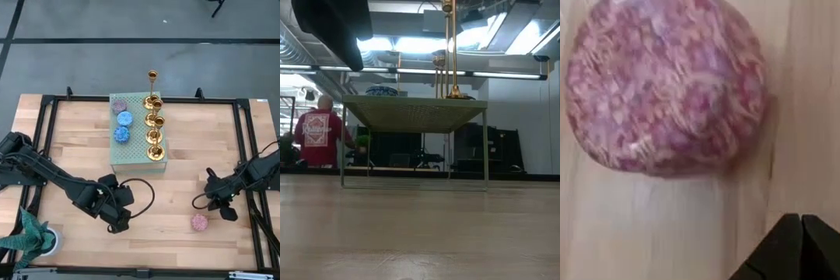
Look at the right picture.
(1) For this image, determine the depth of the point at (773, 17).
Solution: Close to 145mm.
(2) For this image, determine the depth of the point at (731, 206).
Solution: Close to 141mm.
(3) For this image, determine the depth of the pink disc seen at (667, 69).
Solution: Close to 112mm.
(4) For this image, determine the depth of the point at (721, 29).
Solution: Close to 111mm.
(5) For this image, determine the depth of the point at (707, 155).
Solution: Close to 115mm.
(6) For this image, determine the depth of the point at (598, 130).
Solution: Close to 122mm.
